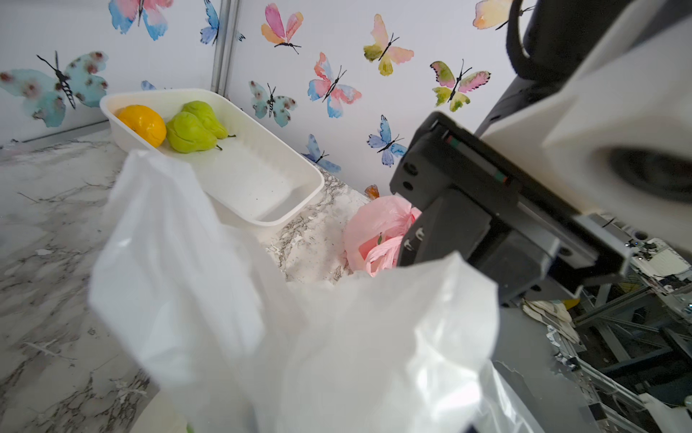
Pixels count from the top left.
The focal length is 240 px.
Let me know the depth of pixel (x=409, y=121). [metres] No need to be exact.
0.68 metres

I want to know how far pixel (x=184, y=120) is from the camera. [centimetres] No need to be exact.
46 centimetres

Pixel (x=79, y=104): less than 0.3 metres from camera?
Nope

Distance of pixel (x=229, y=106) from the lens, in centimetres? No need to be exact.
57 centimetres

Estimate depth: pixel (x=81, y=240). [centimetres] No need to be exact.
31 centimetres

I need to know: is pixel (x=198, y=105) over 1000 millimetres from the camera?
Nope

